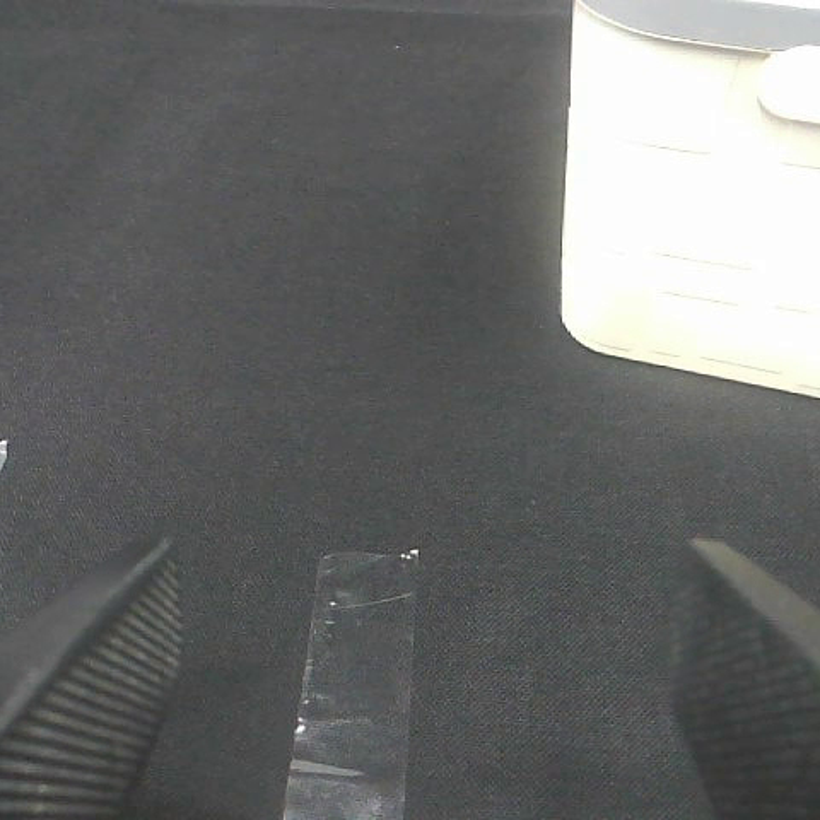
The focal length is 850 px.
offset from gripper axis to the white bin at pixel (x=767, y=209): Right 5.8in / up 0.5in
tool tip to the white bin along axis: 9.9in
